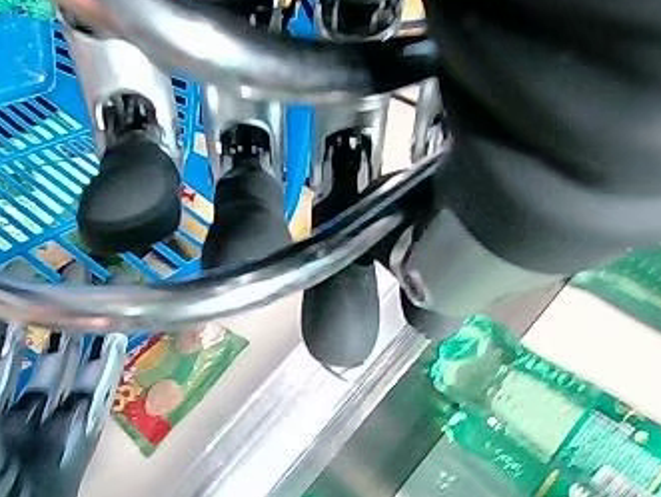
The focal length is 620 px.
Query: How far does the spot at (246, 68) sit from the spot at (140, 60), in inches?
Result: around 2.5 in
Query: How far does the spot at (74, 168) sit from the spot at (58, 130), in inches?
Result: around 1.8 in
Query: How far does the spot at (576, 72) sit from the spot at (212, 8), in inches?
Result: around 1.6 in
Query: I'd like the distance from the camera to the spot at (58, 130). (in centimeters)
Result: around 47.0 cm
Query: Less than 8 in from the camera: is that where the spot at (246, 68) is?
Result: yes
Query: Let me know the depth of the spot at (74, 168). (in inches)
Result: around 17.5 in
